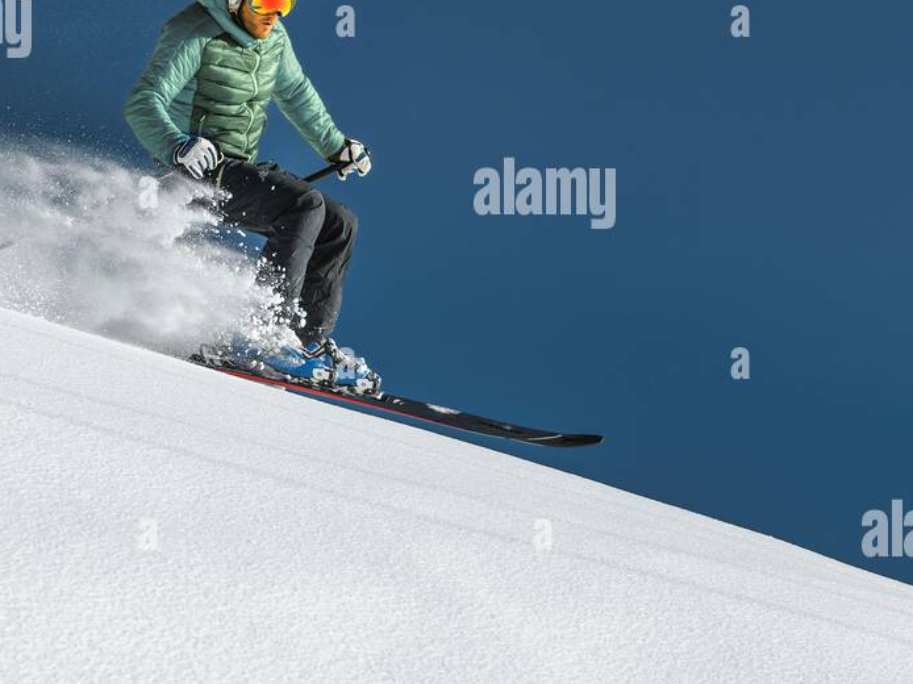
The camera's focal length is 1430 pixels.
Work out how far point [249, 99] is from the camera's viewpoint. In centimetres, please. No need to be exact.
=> 430
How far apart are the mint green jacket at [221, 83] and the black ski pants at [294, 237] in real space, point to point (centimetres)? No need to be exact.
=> 52
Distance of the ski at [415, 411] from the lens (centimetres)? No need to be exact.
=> 438
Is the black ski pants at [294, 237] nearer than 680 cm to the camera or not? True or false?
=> True.
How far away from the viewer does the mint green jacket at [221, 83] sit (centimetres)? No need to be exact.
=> 422
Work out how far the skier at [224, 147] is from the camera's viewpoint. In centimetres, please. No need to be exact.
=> 426
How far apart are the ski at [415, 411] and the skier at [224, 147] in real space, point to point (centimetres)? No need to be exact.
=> 98
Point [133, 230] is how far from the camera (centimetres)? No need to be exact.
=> 475
